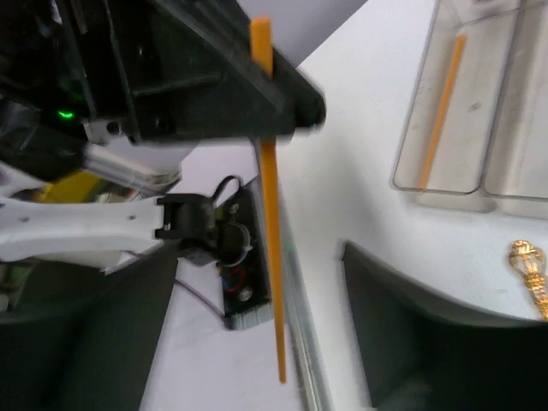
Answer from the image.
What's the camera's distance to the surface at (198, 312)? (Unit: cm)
Roughly 57.4 centimeters
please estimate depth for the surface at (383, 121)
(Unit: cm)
Roughly 42.6 centimeters
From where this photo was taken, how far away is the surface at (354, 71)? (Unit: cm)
Roughly 48.7 centimeters
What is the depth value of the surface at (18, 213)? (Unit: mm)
Roughly 385 millimeters
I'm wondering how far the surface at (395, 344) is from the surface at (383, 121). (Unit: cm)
Roughly 38.8 centimeters
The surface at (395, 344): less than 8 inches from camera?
Yes
